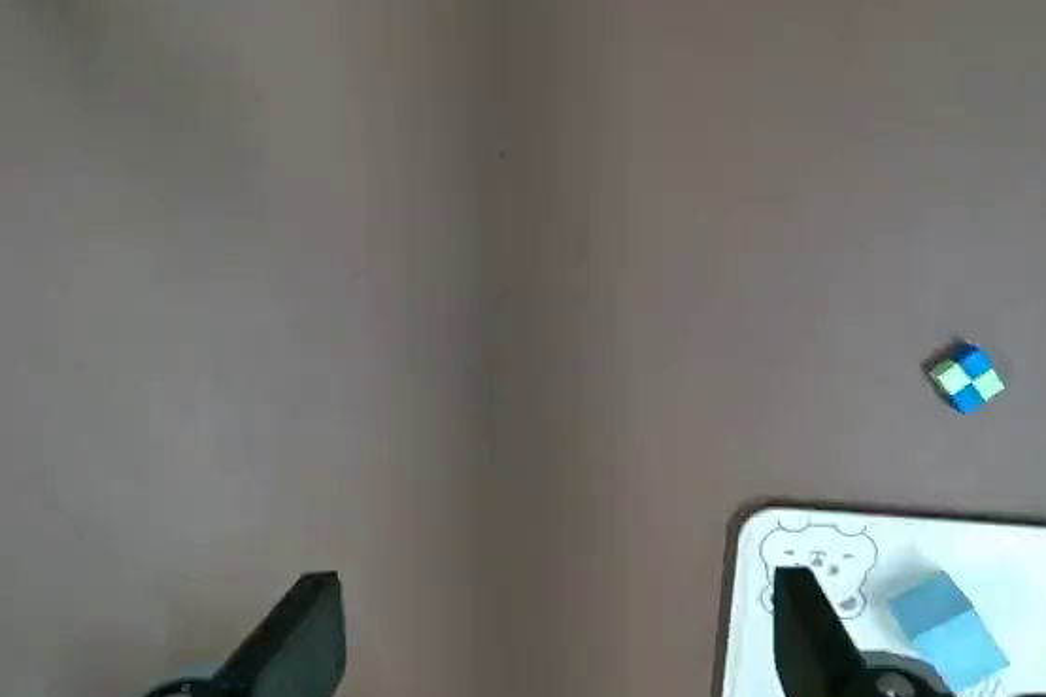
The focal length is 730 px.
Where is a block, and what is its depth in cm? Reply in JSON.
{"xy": [935, 614], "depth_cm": 58.9}
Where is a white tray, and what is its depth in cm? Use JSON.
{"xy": [1028, 577], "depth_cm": 62.5}
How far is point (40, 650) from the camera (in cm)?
66.8
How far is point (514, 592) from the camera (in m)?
0.646
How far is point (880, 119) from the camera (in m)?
0.578
